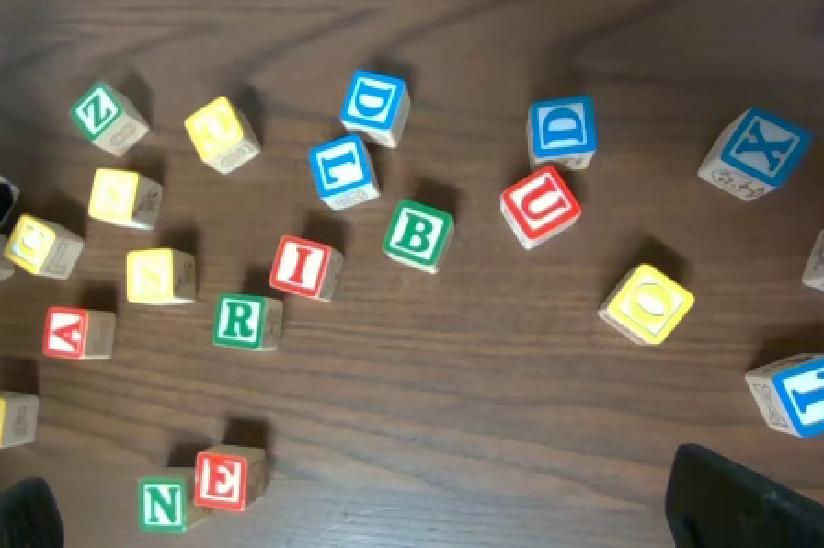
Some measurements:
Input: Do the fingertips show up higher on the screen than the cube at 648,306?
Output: no
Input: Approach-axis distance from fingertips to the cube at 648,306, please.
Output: 18.9 cm
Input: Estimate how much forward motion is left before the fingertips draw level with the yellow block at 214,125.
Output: 28.8 cm
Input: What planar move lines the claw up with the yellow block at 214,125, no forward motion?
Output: 7.9 cm to the left and 1.6 cm up
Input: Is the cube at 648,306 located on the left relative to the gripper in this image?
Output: no
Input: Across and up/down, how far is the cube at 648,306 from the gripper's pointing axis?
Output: 14.5 cm to the right and 5.3 cm down
